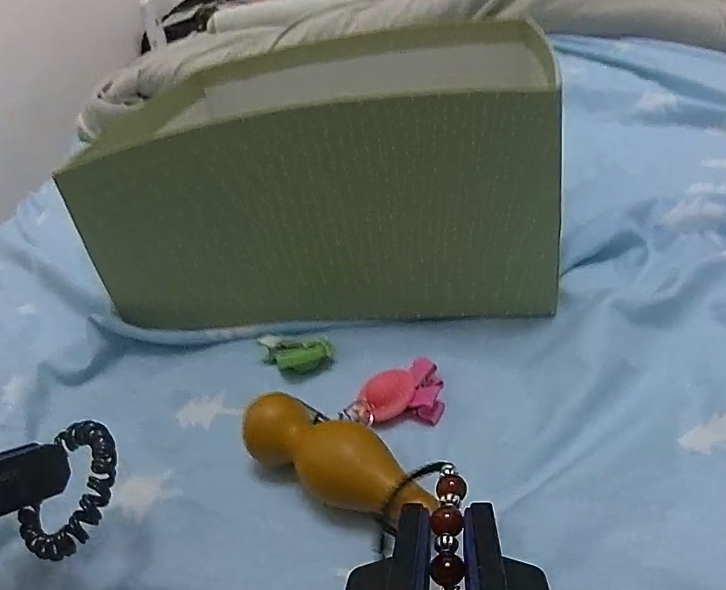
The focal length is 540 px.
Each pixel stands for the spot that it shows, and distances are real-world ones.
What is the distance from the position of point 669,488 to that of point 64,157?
1580mm

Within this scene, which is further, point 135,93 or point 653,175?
point 135,93

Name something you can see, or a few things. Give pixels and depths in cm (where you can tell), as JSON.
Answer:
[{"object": "green box", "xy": [323, 215], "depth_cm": 22.9}, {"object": "red bead bracelet", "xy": [450, 565]}]

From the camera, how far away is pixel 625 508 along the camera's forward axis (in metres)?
0.147

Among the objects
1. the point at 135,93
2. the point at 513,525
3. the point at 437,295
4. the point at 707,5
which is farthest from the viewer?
the point at 135,93

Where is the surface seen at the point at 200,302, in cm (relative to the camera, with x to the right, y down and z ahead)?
(-8.5, 0.2, 27.1)

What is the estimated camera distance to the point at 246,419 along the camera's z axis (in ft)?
0.626

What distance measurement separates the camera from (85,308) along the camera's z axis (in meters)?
0.340

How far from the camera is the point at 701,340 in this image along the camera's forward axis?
0.198 meters

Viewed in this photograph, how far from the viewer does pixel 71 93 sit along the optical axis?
1.328 meters

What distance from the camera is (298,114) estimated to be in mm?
205

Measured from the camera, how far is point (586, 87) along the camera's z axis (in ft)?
1.438

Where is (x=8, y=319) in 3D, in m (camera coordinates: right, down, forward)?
(-0.300, 0.007, 0.382)

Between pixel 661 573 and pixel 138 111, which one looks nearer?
pixel 661 573

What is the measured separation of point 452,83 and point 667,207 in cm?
16.5

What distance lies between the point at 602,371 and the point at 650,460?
4.6 centimetres

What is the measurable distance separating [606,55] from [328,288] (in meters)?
0.522

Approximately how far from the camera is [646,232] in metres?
0.257
